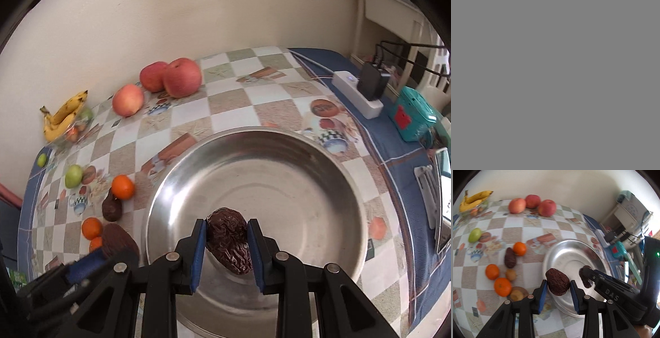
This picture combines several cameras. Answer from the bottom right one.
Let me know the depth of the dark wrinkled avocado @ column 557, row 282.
110mm.
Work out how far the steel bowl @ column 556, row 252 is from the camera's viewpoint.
227mm.
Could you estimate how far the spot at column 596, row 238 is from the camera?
372mm.
